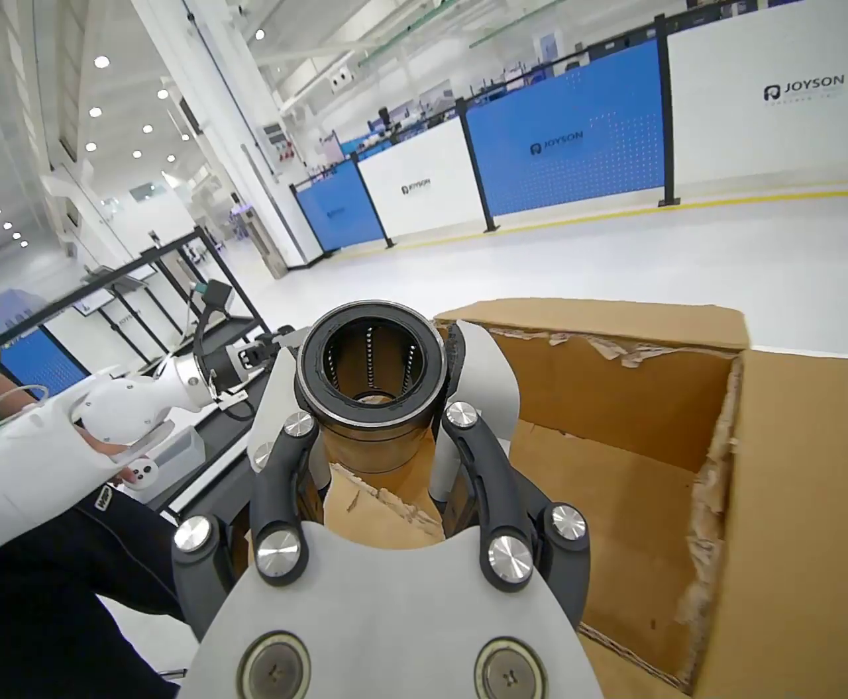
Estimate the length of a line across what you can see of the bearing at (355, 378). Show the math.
Real span ≈ 4.7 cm
Edges: (298, 352), (433, 413)
Apparent span = √((433 - 298)² + (413 - 352)²) = 148 px
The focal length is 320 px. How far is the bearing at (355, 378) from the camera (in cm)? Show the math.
Distance = focal length · real span / apparent span = 320 · 4.7 / 148 = 10.2 cm
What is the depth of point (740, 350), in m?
0.216
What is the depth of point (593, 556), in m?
0.279
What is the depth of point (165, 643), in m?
1.098
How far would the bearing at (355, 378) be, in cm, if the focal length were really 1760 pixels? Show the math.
Distance = focal length · real span / apparent span = 1760 · 4.7 / 148 = 55.9 cm
